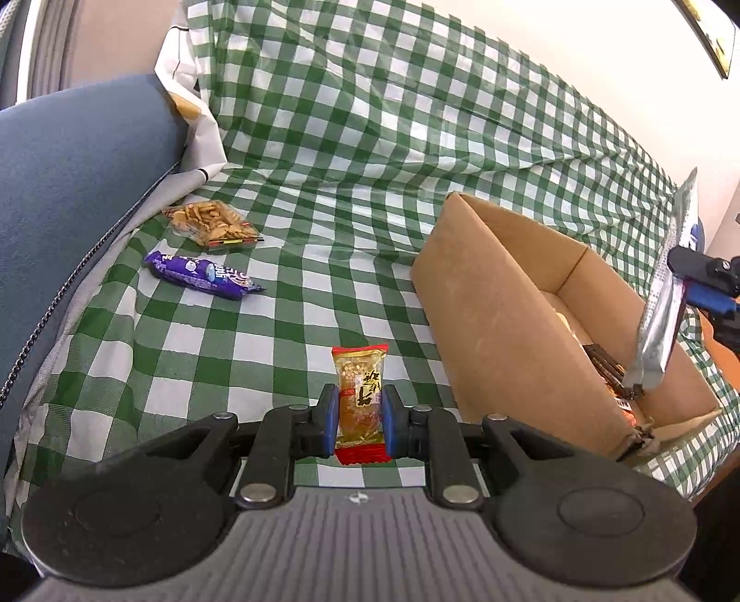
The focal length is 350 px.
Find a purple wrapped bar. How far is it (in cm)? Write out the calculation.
Position in the image: (201, 274)
Edge pixels: (199, 290), (208, 259)
Size in the image = √((208 - 199)² + (290 - 259)²) = 32 px
Real size ≈ 2.9 cm
Depth = focal length × real size / size in the image = 350 × 2.9 / 32 = 31.7 cm
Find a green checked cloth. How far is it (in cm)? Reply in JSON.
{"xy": [287, 343], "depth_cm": 29.0}
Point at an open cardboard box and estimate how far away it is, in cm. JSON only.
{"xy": [490, 334], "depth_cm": 27.5}
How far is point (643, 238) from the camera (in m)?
0.793
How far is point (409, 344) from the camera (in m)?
0.348
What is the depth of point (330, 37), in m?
0.463
